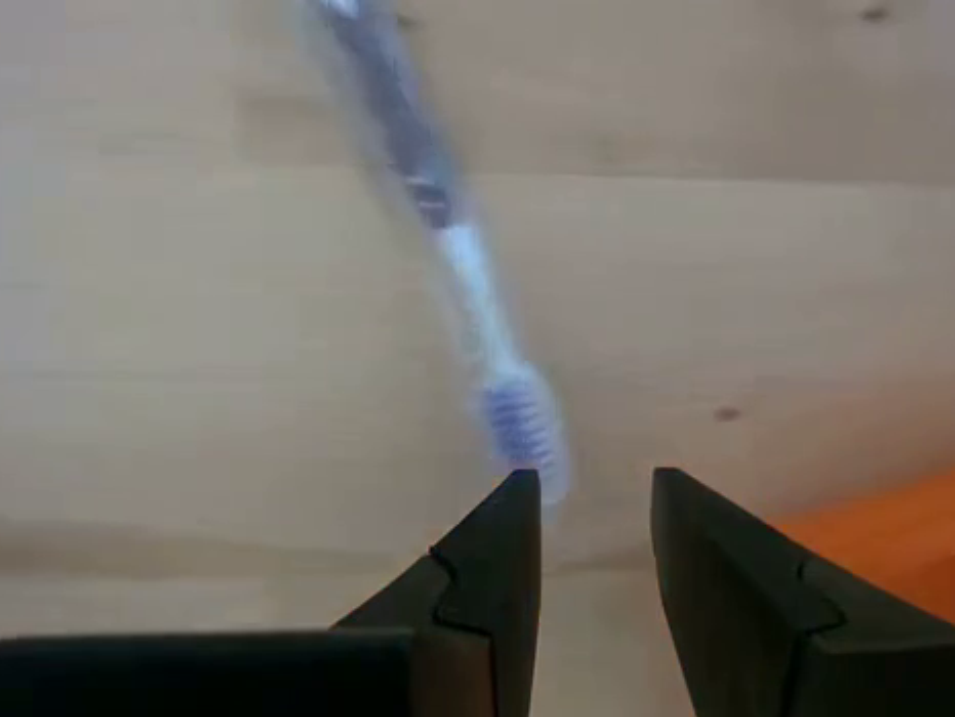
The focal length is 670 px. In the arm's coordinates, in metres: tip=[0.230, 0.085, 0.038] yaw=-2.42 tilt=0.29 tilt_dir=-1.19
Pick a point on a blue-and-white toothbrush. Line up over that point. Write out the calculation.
Blue-and-white toothbrush: pixel (386, 72)
Where the gripper would land: (553, 440)
Gap right in the image: about -0.037 m
Gap up in the image: about 0.083 m
Image right, in the arm's axes = (cos(yaw), sin(yaw)) = (cos(-2.42), sin(-2.42)) = (-0.751, -0.661)
Image up, in the arm's axes = (-sin(yaw), cos(yaw)) = (0.661, -0.751)
Move = gap right * image right + gap up * image up = -0.037 * (-0.751, -0.661) + 0.083 * (0.661, -0.751) = (0.083, -0.038) m
New position = tip + move = (0.230, 0.085) + (0.083, -0.038) = (0.313, 0.047) m
Length of the move = sqrt(0.083^2 + (-0.038)^2) = 0.091 m
Already lined up (within 0.02 m)? 0.091 >= 0.02, so no
